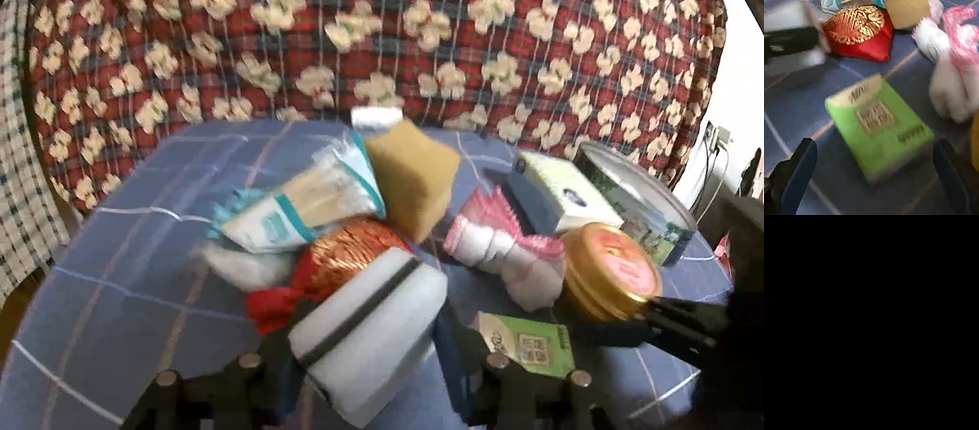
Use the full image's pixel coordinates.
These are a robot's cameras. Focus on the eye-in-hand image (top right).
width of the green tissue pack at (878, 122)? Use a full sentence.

The breadth of the green tissue pack at (878, 122) is about 4.8 cm.

